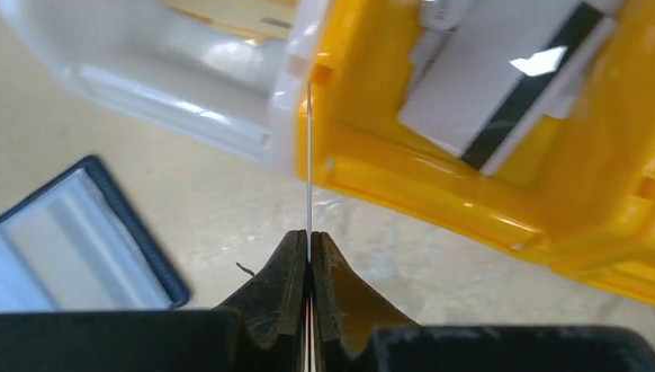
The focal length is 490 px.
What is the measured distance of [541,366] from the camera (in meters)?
0.032

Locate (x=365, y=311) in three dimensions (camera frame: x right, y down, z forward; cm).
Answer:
(0.6, 2.1, 8.4)

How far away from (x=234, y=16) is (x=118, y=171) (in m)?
0.114

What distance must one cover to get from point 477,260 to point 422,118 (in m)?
0.084

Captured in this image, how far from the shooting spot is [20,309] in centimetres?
30.5

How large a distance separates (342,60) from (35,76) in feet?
0.657

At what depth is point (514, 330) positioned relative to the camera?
3.4 cm

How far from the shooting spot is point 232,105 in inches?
8.71

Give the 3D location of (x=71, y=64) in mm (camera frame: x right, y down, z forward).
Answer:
(-113, -53, 209)

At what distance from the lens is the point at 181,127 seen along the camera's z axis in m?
0.225

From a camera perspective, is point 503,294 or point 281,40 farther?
point 503,294

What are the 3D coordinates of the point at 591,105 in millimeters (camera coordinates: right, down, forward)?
(112, -34, 207)

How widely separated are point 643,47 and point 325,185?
0.439 ft

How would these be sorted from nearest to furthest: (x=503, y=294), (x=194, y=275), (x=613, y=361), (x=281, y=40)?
1. (x=613, y=361)
2. (x=281, y=40)
3. (x=503, y=294)
4. (x=194, y=275)

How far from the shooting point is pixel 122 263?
284 mm

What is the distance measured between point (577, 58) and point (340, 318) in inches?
7.16

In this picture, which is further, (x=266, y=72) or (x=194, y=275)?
(x=194, y=275)

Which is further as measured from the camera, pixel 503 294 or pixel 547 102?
pixel 503 294

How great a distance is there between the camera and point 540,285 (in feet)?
0.854

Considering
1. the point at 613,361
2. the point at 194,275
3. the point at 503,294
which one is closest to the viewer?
the point at 613,361

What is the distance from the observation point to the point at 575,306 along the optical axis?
261mm

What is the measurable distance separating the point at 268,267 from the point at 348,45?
0.083m

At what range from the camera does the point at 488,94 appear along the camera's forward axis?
22.1cm
